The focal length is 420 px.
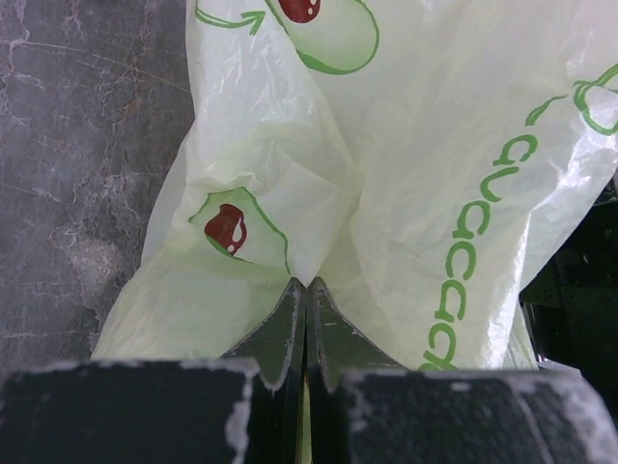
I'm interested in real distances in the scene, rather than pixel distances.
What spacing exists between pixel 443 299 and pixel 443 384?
0.12m

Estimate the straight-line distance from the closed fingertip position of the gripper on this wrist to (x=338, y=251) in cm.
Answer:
2.2

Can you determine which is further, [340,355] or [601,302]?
[601,302]

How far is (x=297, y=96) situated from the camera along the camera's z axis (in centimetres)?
15.7

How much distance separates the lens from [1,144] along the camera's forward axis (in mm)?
184

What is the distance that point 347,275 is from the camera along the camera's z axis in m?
0.16

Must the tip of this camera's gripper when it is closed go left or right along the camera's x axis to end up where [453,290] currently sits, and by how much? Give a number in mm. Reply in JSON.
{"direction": "right", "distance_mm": 49}

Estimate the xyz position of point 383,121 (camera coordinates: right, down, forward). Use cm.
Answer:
(3.0, -4.4, 16.5)

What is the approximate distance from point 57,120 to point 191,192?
0.09 meters

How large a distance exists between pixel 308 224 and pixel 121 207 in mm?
106

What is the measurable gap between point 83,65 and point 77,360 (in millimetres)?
144

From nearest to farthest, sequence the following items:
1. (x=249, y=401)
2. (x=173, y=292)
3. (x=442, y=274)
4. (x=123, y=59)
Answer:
(x=249, y=401)
(x=442, y=274)
(x=173, y=292)
(x=123, y=59)

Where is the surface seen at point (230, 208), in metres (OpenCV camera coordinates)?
(-0.030, -0.009, 0.163)

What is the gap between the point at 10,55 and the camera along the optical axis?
192 mm

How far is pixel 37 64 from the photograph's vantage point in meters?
0.20

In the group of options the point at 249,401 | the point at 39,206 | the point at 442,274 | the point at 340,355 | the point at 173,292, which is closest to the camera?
the point at 249,401

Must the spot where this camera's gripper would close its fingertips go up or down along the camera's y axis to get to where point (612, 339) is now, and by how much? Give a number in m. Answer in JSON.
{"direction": "down", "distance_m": 0.019}

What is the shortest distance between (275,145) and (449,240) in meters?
0.07

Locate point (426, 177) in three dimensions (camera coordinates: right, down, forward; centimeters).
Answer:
(4.4, -2.0, 15.5)

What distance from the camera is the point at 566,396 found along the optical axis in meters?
0.03

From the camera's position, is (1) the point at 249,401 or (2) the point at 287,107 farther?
(2) the point at 287,107

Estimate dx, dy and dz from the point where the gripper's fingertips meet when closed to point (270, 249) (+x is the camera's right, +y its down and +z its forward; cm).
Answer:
(-1.4, -1.2, 1.4)

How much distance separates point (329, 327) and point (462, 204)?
3.03 inches

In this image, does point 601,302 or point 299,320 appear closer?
point 299,320

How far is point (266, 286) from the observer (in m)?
0.17

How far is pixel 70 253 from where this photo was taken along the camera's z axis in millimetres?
192

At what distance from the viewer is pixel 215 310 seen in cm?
16.4
